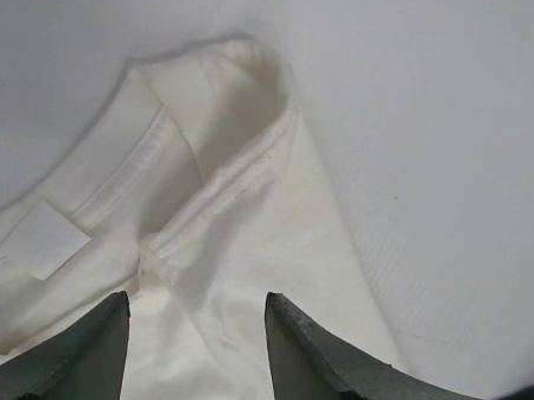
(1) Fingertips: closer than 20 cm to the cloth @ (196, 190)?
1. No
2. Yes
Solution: 2.
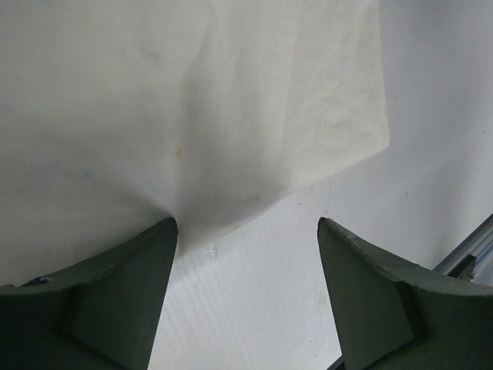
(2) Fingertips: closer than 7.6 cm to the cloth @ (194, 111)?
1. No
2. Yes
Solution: 2.
